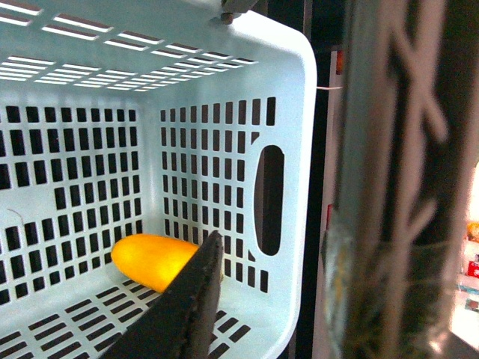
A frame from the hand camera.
<question>TCP to the mango @ (150, 258), side/vertical/depth components, in centimetres? A rough figure will do. Reply in plain English.</question>
<answer>The mango @ (150, 258) is 10 centimetres to the left, 15 centimetres down and 14 centimetres forward.</answer>
